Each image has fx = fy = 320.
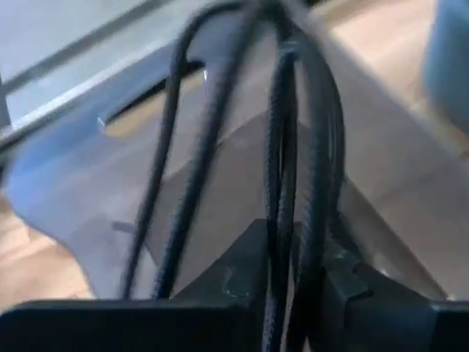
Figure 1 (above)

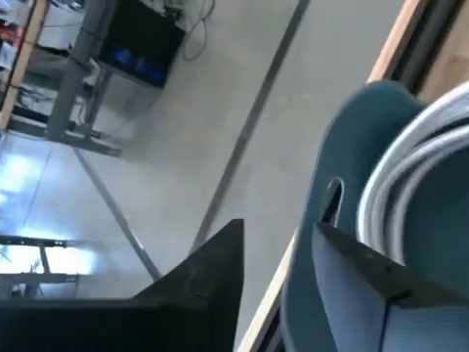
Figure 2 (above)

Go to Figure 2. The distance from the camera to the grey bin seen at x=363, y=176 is 17.1 cm.
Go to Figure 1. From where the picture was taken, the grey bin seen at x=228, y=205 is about 19.8 cm away.
